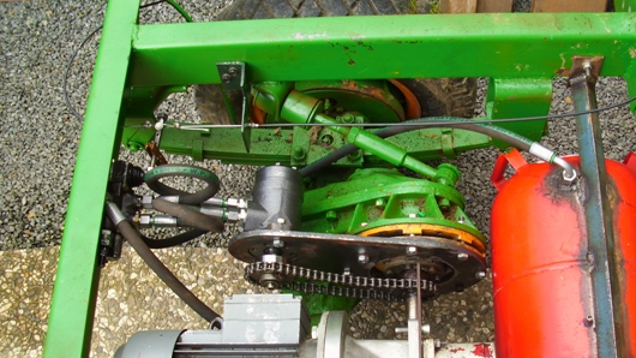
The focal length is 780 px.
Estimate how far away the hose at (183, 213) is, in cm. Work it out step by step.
Endpoints: (152, 202), (223, 230)
Real span ~ 12.4 cm
Span in pixels = sqrt((223 - 152)**2 + (230 - 202)**2) = 76 px
Depth = focal length * real span / span in pixels = 780 * 12.4 / 76 = 127.3 cm
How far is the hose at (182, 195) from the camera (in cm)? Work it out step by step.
Endpoints: (143, 178), (219, 188)
Real span ~ 12.7 cm
Span in pixels = sqrt((219 - 143)**2 + (188 - 178)**2) = 77 px
Depth = focal length * real span / span in pixels = 780 * 12.7 / 77 = 128.6 cm
